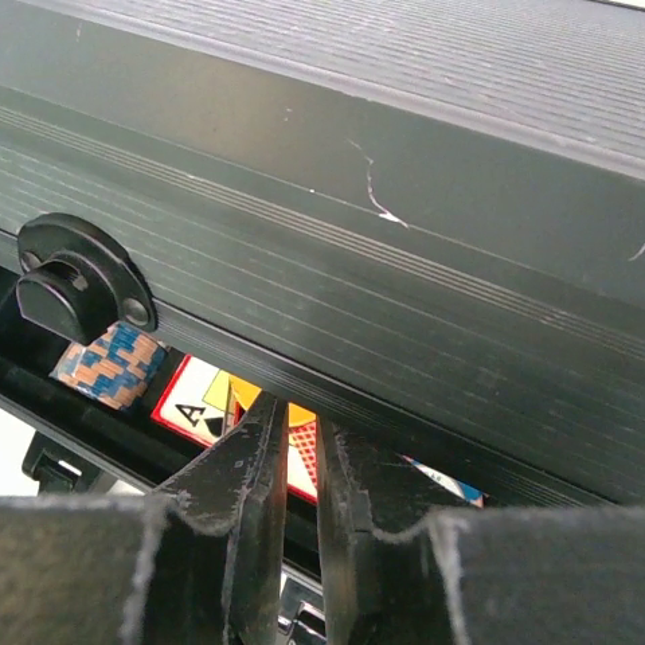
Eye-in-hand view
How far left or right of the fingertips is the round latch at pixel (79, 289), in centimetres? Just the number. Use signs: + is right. -4.0
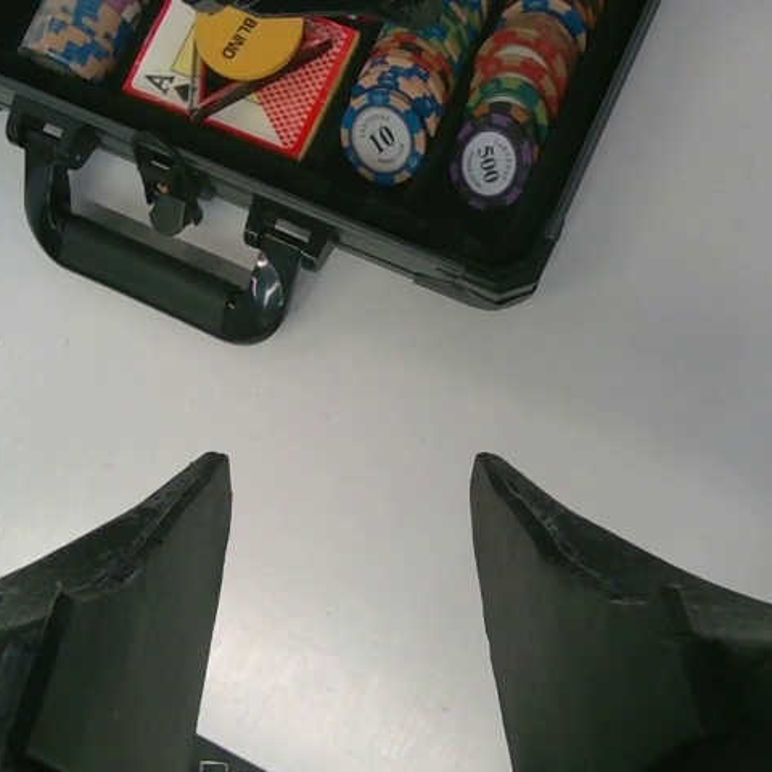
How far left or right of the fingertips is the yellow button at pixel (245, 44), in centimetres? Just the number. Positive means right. -4.6
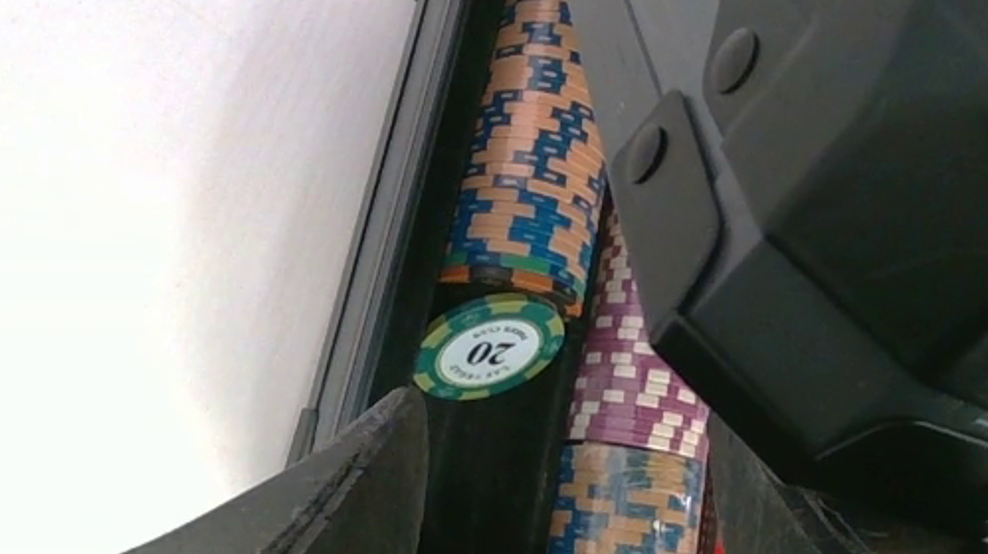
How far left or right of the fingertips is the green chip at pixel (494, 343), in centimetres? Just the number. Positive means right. -1.9
